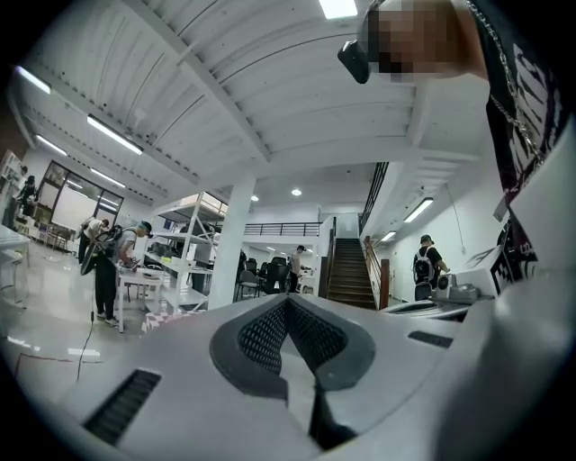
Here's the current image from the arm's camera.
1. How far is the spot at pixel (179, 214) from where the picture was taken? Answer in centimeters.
The depth is 207.5 centimeters.
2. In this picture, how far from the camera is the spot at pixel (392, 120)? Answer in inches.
Somewhere near 41.6 inches.
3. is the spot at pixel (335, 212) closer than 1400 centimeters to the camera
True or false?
true
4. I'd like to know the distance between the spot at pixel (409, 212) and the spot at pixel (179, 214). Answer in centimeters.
roughly 506.3 centimeters
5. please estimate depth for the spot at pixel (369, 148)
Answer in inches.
It's about 54.8 inches away.
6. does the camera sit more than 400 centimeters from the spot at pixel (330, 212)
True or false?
true
